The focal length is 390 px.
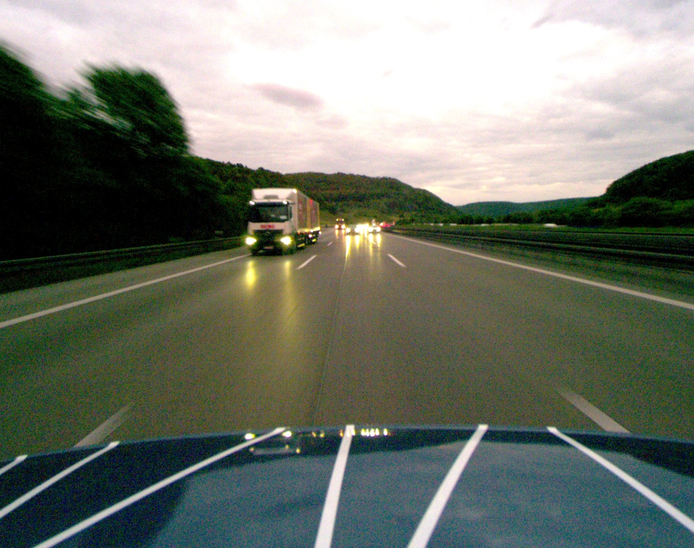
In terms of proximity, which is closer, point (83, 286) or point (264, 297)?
point (264, 297)

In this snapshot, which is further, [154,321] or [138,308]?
[138,308]

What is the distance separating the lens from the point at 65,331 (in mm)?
6835

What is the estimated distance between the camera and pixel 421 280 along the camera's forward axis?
11.9m

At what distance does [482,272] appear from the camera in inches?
522

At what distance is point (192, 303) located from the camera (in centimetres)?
890

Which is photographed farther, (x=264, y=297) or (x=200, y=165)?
(x=200, y=165)

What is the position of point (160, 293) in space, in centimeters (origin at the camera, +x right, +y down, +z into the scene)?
(-486, 48, 1041)

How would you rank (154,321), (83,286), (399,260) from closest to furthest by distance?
(154,321)
(83,286)
(399,260)

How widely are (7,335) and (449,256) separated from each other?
16653 millimetres

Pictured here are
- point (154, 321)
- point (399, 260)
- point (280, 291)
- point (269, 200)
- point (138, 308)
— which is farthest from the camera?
point (269, 200)

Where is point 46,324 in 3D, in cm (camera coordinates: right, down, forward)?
(-542, 88, 729)

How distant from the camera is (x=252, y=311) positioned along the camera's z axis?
7.97 meters

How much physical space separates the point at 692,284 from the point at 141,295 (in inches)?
508

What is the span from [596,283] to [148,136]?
26.8 m

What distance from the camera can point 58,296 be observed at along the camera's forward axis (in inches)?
402

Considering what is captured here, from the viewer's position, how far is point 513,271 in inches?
525

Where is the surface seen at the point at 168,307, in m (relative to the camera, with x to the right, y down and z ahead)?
(-3.81, 0.69, 8.54)

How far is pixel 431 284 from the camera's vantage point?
11014mm

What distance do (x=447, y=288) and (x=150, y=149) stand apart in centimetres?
2208

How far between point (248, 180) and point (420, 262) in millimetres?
43695

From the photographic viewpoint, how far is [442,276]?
1248 centimetres

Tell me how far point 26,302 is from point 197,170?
2506 centimetres
